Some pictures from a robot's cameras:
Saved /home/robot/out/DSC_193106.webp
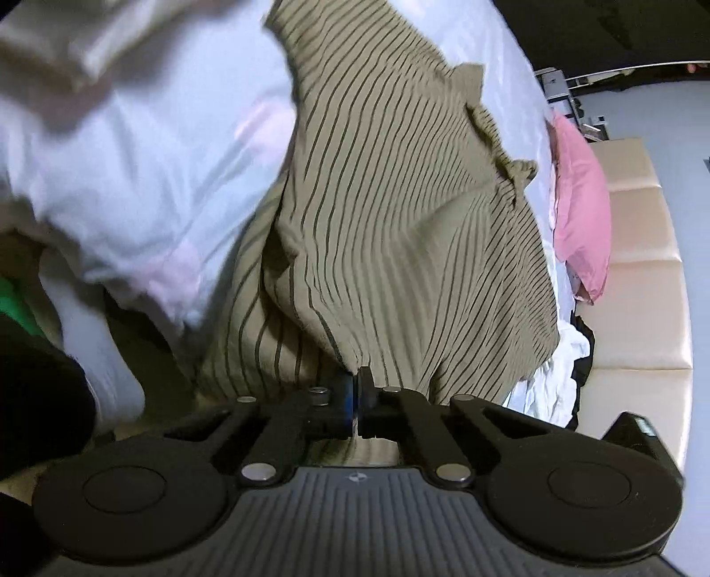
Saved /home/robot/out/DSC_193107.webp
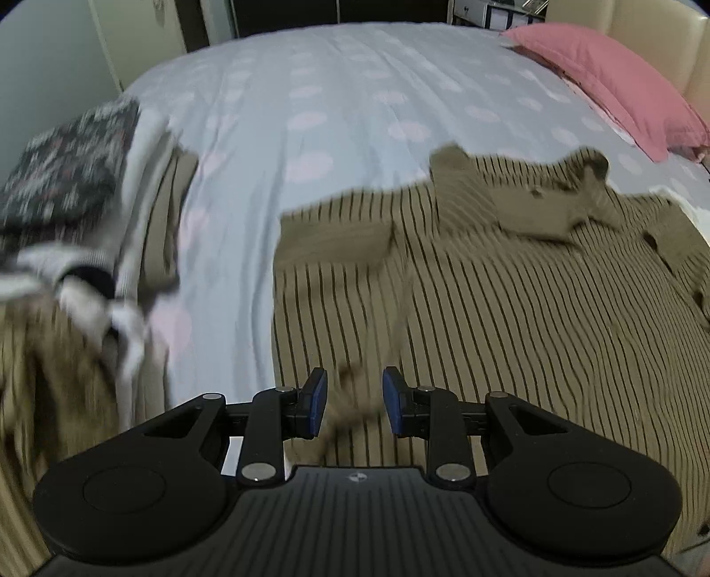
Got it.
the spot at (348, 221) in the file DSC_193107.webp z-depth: 34.0 cm
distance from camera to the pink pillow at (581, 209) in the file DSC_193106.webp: 90.1 cm
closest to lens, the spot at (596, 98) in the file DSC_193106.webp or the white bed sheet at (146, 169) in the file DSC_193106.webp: The white bed sheet at (146, 169) in the file DSC_193106.webp
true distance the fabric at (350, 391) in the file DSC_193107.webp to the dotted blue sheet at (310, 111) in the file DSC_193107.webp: 48.3 cm
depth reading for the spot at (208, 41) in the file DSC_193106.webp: 17.2 cm
